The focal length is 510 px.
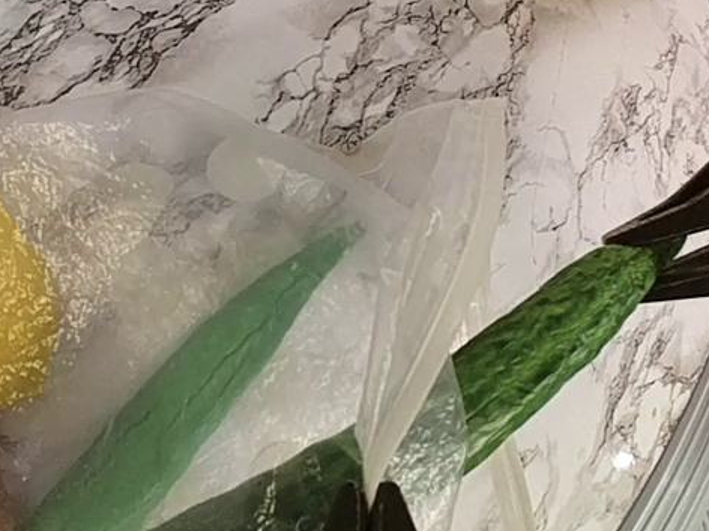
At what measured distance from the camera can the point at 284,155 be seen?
20.3 centimetres

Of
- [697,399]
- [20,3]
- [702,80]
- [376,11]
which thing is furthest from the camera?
[702,80]

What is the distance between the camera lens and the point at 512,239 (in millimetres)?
253

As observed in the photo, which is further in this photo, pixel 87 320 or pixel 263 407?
pixel 263 407

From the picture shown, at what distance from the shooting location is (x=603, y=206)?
0.29m

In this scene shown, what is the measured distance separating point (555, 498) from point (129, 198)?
0.26 m

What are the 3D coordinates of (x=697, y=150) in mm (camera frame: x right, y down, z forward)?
(300, -97, 365)

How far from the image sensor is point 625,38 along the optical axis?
0.33 m

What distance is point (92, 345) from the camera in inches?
6.48

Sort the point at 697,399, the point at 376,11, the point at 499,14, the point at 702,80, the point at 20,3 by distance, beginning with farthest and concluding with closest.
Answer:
1. the point at 702,80
2. the point at 697,399
3. the point at 499,14
4. the point at 376,11
5. the point at 20,3

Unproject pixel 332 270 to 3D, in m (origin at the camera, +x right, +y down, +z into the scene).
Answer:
(-0.009, 0.002, 0.207)

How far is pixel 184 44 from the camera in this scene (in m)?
0.19

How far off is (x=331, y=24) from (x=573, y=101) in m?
0.17

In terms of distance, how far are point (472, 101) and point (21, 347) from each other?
0.23 m

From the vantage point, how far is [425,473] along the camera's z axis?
0.10 meters

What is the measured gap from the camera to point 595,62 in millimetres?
307

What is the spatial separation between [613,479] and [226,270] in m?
0.27

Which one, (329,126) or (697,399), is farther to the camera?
(697,399)

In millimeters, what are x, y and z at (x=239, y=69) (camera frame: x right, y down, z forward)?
(-49, -82, 198)

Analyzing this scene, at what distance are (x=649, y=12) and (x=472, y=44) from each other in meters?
0.25

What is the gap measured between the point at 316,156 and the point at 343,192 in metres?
0.02

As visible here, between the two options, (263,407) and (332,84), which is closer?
(263,407)

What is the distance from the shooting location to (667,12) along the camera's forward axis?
38.0 centimetres
